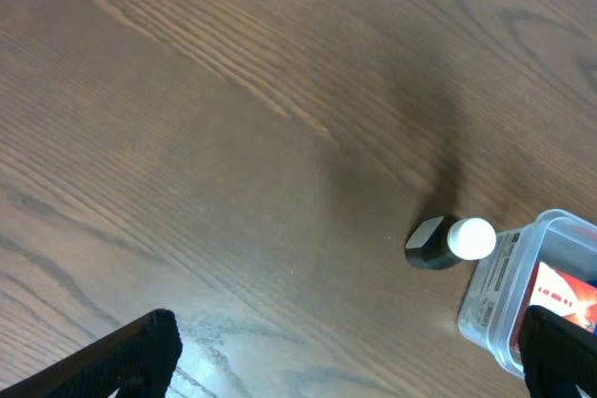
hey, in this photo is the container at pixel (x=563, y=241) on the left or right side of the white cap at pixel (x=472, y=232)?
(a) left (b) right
(b) right
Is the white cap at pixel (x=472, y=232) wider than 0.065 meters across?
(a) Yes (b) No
(b) No
